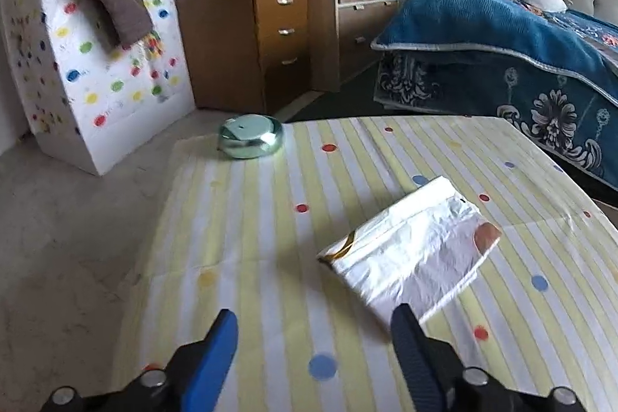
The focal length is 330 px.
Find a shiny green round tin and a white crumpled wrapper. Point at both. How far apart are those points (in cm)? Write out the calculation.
Shiny green round tin: pixel (250, 135), depth ≈ 29.2 cm
White crumpled wrapper: pixel (412, 253), depth ≈ 19.5 cm
Gap in the image plane ≈ 16.0 cm
Depth gap = 29.2 − 19.5 = 9.7 cm
Total distance = √(gap in the image plane² + depth gap²) = √(16.0² + 9.7²) = 18.7 cm
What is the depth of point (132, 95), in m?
1.077
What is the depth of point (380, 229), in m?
0.198
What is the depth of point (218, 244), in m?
0.224
